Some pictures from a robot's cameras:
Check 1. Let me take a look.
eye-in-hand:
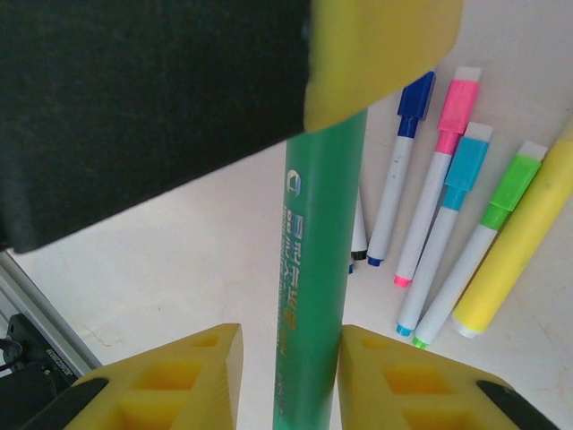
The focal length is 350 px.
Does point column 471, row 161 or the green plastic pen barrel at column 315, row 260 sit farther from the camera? point column 471, row 161
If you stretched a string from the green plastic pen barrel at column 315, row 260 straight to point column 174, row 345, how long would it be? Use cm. 3.6
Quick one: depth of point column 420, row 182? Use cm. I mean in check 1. 18.6
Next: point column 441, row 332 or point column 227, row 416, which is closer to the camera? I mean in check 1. point column 227, row 416
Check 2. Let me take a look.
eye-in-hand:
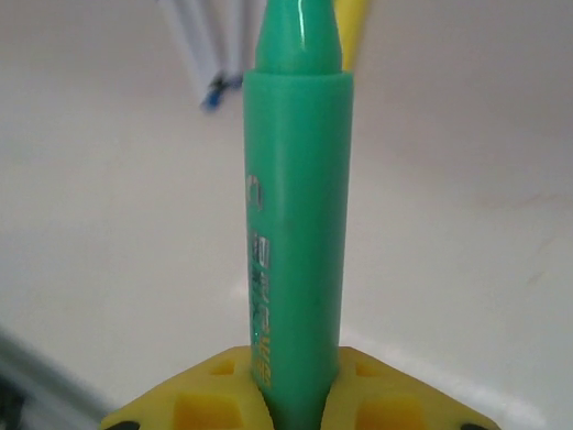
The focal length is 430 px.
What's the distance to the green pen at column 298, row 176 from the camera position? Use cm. 5.8
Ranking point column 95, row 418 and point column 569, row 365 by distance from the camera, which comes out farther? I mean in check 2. point column 95, row 418
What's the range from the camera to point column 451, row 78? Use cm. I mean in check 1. 17.6
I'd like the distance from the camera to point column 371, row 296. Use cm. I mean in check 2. 22.1
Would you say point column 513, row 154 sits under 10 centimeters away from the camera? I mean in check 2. No.
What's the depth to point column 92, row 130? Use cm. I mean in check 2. 29.2
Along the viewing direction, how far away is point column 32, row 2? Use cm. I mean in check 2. 30.3
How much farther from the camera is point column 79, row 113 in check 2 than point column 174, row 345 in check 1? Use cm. 21.8
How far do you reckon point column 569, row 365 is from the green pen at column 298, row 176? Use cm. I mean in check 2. 19.2
